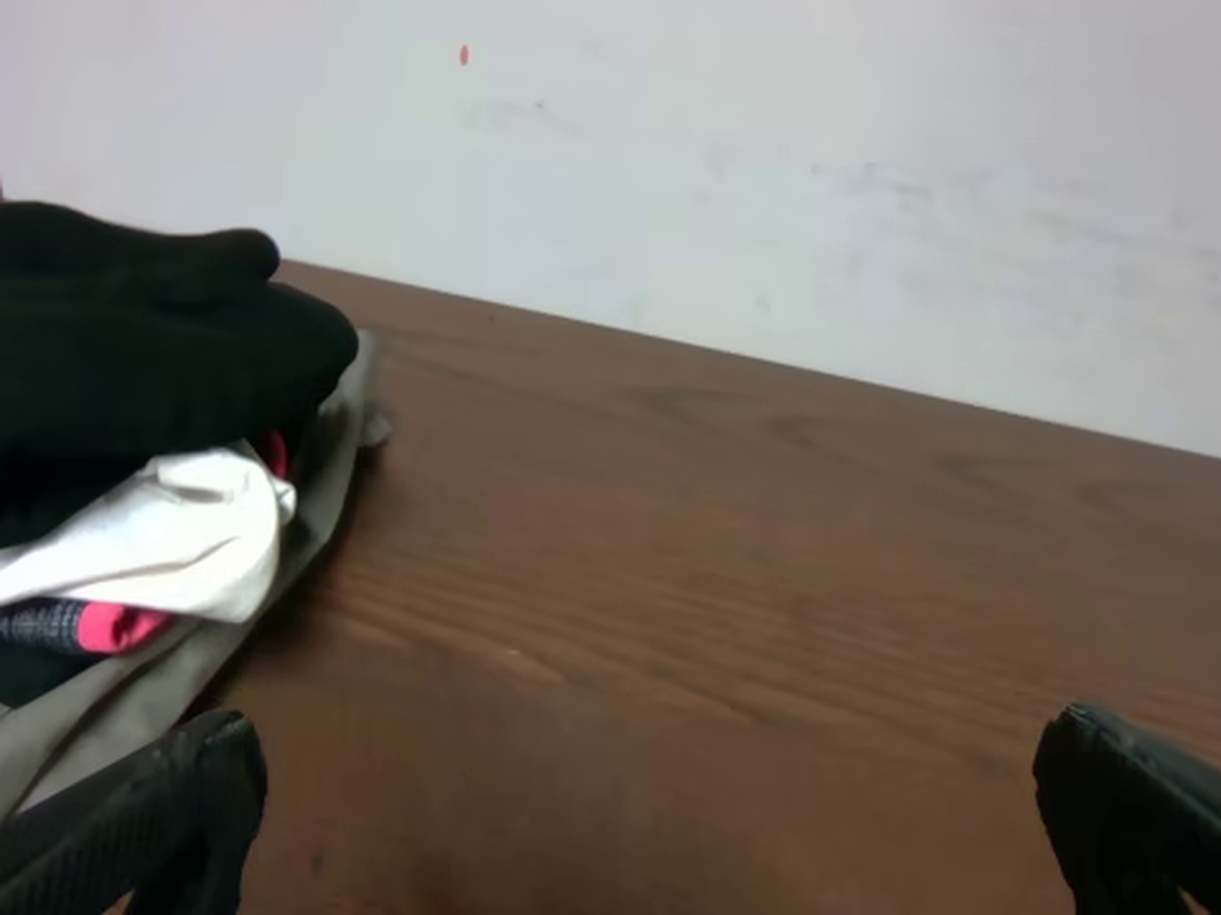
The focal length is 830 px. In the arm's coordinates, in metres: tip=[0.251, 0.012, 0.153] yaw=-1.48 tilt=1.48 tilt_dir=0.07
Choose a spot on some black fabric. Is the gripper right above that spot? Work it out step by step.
Black fabric: at (69, 344)
Where the gripper would land: below the image
Gap right in the image ≈ -0.152 m
Gap up in the image ≈ 0.140 m
Image right, in the arm's axes = (cos(yaw), sin(yaw)) = (cos(-1.48), sin(-1.48)) = (0.091, -0.996)
Image up, in the arm's axes = (-sin(yaw), cos(yaw)) = (0.996, 0.091)
Move = gap right · image right + gap up · image up = -0.152 · (0.091, -0.996) + 0.140 · (0.996, 0.091) = (0.126, 0.164) m
Goal = tip + move = (0.251, 0.012) + (0.126, 0.164) = (0.377, 0.176) m
Length of the move = √(0.126² + 0.164²) = 0.207 m
Lined up (within 0.02 m)? 0.207 ≥ 0.02, so no
